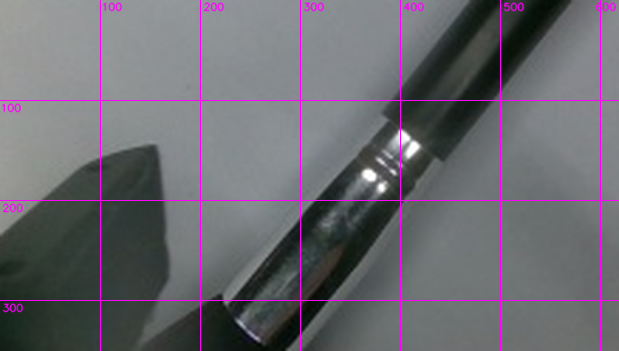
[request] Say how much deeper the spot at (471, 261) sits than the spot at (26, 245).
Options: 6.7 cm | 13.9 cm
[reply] 6.7 cm
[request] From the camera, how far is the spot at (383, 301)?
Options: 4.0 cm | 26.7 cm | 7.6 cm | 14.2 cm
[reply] 14.2 cm
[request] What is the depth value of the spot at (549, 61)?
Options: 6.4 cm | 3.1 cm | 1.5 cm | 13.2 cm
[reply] 13.2 cm
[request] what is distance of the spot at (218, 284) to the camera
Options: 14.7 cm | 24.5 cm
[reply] 14.7 cm
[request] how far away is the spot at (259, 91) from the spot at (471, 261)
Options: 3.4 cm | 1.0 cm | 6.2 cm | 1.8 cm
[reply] 6.2 cm
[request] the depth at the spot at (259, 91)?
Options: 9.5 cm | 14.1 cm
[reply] 14.1 cm
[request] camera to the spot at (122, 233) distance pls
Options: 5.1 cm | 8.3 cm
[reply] 8.3 cm
